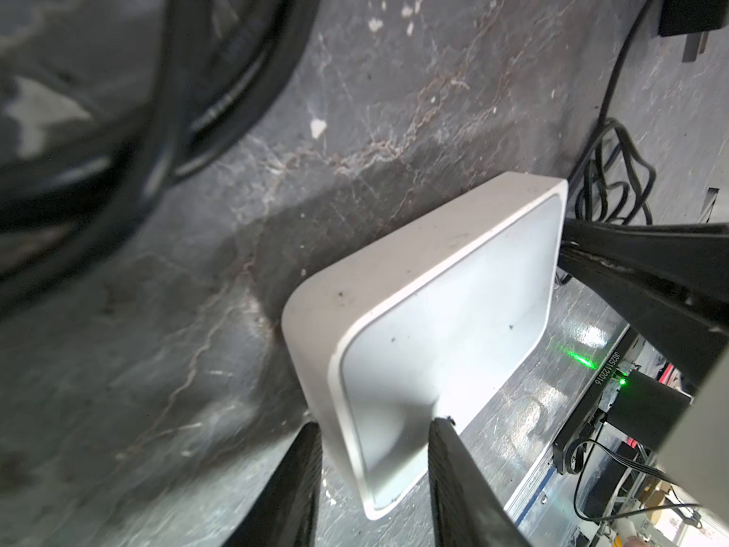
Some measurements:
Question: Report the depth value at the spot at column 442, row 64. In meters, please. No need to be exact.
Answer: 0.09 m

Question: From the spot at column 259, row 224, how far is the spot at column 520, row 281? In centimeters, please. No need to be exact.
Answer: 8 cm

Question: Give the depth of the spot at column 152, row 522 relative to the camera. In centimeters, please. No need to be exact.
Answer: 8 cm

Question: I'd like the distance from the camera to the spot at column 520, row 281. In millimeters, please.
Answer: 103 mm

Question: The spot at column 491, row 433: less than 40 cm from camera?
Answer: Yep

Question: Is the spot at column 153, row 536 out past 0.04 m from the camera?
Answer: Yep

